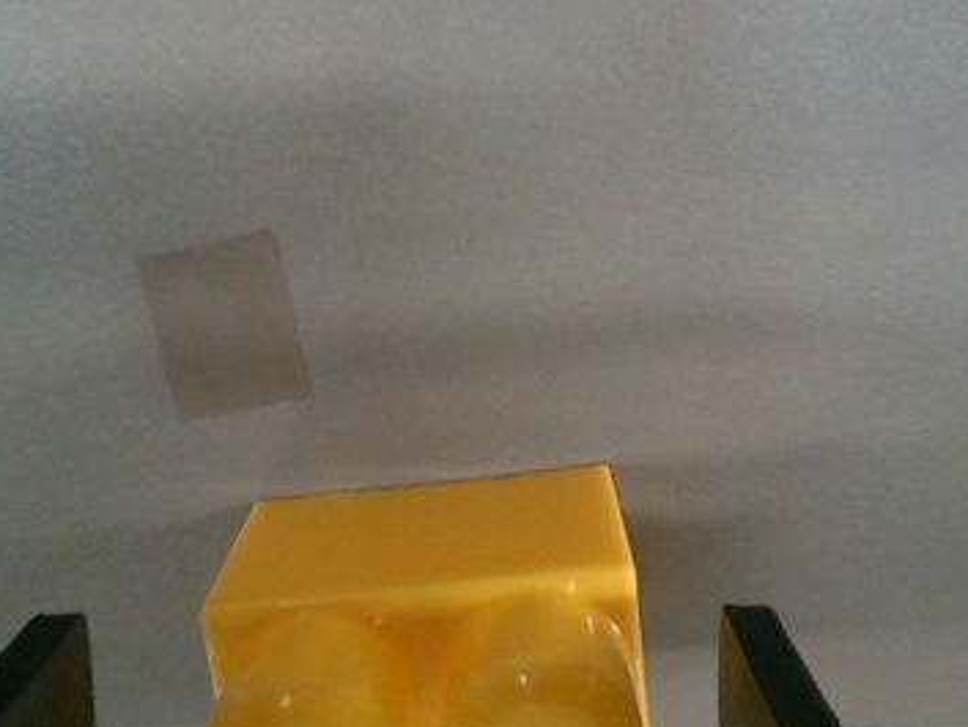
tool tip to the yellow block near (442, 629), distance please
My estimate: 12 millimeters.

